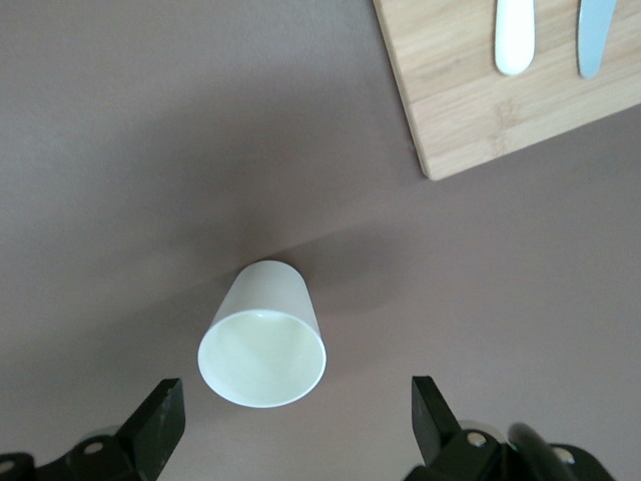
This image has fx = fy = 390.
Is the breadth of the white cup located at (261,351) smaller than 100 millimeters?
Yep
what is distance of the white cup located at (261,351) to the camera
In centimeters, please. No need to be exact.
28 centimeters
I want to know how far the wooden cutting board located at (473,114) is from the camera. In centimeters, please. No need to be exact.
24 centimeters
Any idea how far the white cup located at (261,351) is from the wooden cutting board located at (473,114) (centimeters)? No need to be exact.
21 centimeters
